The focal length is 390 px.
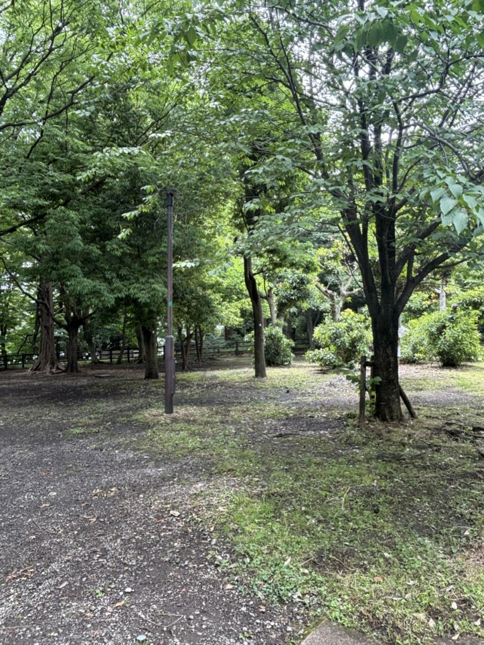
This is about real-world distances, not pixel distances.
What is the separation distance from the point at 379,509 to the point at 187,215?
25.1ft

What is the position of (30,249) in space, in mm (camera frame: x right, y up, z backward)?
(-4414, 1515, -8133)

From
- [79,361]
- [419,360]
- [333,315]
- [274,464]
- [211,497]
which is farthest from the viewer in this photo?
[79,361]

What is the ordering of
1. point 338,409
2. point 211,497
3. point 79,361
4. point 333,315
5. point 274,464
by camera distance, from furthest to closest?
1. point 79,361
2. point 333,315
3. point 338,409
4. point 274,464
5. point 211,497

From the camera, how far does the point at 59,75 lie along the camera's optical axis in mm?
8773

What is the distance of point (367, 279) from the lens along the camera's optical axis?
527 cm

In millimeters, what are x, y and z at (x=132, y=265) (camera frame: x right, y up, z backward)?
(-2438, 1264, -8711)

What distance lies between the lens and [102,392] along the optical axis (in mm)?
9641

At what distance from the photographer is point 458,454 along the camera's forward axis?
4164 mm

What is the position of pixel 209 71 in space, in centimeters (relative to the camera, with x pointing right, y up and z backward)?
(-42, 331, -514)

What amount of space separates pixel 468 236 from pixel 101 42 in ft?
20.3

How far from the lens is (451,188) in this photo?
1.61m

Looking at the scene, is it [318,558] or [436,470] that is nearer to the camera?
[318,558]

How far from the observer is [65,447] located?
4969 millimetres

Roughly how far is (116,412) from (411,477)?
17.0ft

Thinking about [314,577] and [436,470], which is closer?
[314,577]

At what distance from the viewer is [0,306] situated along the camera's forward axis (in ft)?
60.5

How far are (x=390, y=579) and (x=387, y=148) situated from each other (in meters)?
3.69

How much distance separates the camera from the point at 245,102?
541cm

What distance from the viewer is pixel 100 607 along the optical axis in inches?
81.1

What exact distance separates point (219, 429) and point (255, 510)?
2.60 m

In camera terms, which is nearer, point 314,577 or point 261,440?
point 314,577

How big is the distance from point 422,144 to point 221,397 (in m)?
6.17
